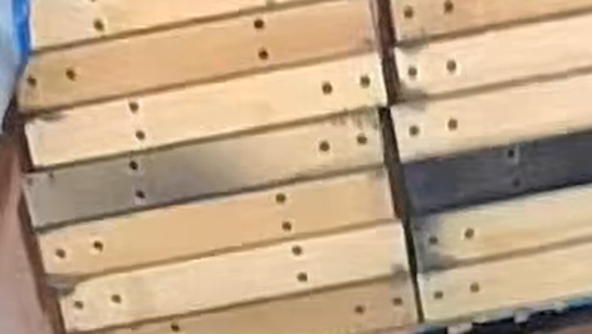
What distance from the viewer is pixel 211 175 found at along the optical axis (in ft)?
1.746

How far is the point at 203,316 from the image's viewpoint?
21.30 inches

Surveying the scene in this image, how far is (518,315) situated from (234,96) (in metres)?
0.188

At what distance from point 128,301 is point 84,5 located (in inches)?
5.96

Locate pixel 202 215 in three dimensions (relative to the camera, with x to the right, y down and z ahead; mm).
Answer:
(-48, 25, 535)

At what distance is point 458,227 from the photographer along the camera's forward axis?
1.749 feet

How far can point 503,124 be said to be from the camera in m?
0.526

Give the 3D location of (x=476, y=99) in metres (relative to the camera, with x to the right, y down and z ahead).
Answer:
(0.092, -0.034, 0.526)

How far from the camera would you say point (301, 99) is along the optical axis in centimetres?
52.8

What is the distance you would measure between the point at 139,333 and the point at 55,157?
0.100 meters

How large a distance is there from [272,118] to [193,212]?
0.207ft

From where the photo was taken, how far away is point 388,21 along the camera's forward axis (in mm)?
523

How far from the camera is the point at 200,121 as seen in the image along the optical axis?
1.739 ft

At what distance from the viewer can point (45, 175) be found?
533mm

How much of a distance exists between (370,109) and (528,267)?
11.8cm

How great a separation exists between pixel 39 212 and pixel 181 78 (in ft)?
0.328

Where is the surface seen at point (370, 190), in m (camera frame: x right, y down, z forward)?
(0.038, 0.012, 0.531)

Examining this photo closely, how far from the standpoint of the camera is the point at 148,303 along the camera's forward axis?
538mm
